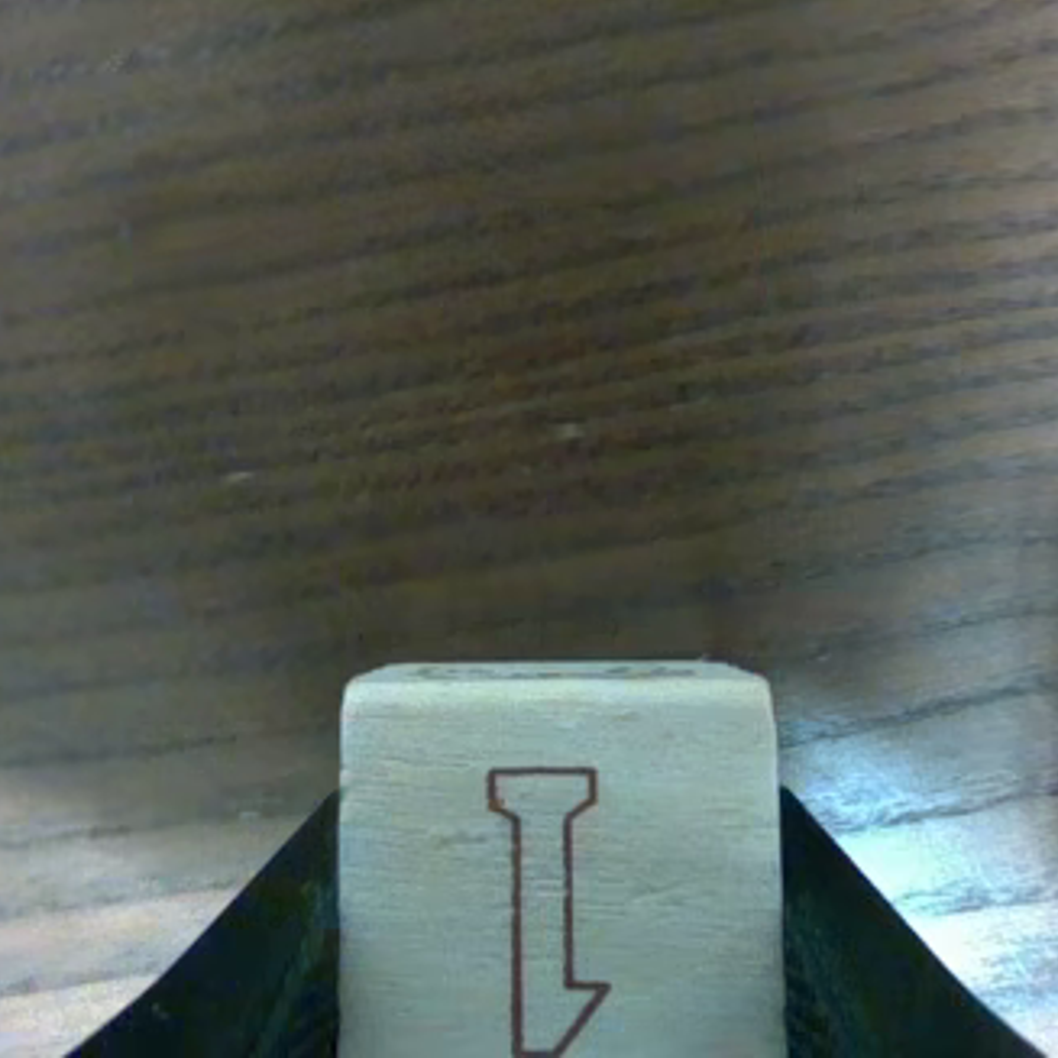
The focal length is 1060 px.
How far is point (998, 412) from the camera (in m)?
0.10
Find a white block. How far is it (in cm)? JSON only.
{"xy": [558, 787], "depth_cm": 7.4}
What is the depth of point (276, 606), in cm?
10.1
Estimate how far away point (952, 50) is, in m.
0.09
